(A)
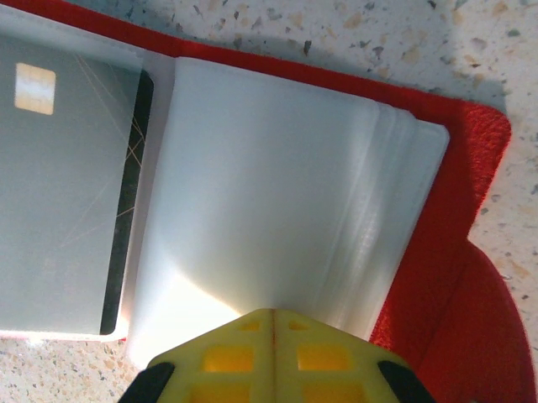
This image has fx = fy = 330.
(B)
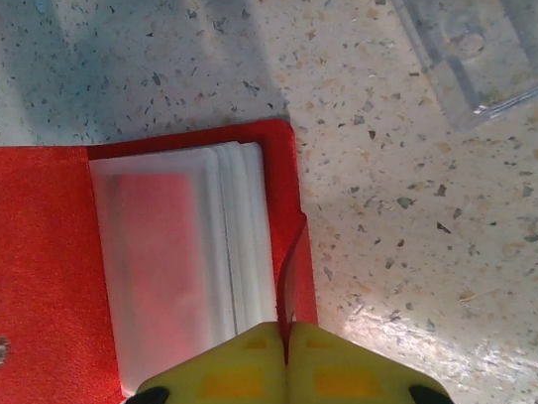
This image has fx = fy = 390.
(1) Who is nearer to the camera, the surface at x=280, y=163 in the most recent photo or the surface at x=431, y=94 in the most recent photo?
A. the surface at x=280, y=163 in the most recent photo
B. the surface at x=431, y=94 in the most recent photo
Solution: B
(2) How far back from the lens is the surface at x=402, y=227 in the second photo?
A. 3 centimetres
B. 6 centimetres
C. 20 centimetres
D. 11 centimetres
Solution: D
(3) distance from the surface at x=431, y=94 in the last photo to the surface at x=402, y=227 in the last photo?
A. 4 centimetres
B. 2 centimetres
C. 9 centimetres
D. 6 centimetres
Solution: A
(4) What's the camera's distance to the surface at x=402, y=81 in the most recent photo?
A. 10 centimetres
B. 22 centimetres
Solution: A
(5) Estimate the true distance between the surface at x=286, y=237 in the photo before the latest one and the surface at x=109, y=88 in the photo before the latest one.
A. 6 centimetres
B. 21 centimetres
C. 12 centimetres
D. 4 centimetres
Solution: A
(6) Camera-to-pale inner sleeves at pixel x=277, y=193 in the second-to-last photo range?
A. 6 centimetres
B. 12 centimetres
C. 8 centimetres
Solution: C
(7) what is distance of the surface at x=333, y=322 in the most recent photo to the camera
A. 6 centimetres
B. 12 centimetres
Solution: B
